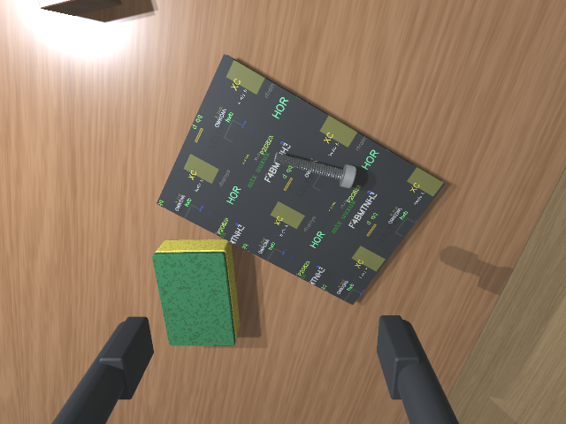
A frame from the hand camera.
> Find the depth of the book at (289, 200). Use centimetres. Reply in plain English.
Looking through the camera, the book at (289, 200) is about 33.5 cm away.
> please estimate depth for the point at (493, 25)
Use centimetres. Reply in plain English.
From the viewpoint of this photo, the point at (493, 25) is 28.7 cm away.
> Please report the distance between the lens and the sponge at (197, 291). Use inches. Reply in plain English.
The sponge at (197, 291) lies at roughly 13.9 in from the camera.
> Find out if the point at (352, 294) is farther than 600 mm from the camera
No
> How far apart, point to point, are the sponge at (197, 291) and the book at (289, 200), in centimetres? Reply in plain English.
The 3D distance between the sponge at (197, 291) and the book at (289, 200) comes to 12.3 cm.
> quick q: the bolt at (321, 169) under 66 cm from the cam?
Yes
